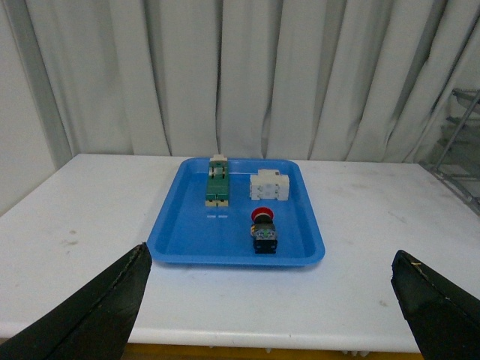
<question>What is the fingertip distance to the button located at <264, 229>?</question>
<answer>The button located at <264, 229> lies roughly 14.4 in from the fingertips.</answer>
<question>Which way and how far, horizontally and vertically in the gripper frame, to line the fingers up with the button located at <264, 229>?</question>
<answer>To center the button located at <264, 229> on the tool axis, the gripper moves 1.2 in to the right and 8.8 in down.</answer>
